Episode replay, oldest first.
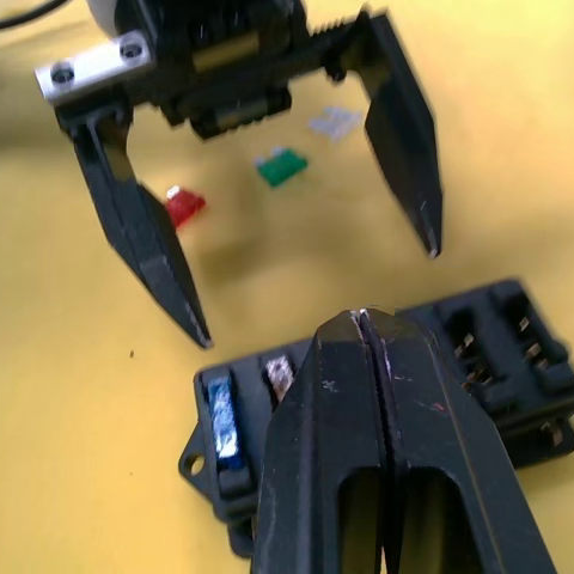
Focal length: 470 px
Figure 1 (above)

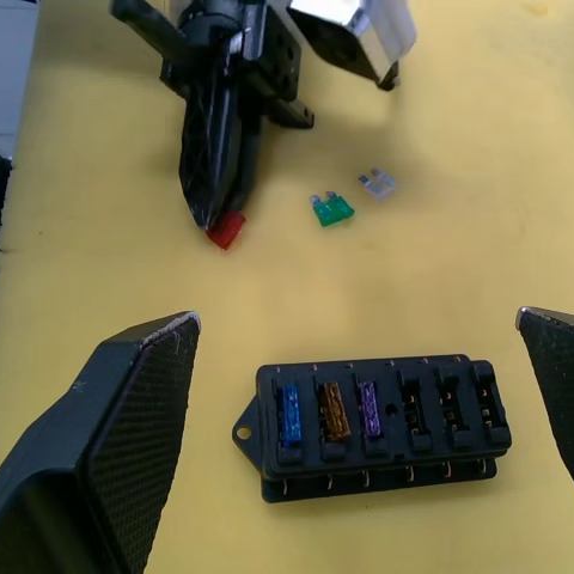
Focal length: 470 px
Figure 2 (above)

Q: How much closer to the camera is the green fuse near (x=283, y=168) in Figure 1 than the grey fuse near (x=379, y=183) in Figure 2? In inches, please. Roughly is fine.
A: 3 inches
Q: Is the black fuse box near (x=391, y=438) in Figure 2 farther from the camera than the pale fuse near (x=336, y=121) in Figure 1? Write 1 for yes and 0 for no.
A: 0
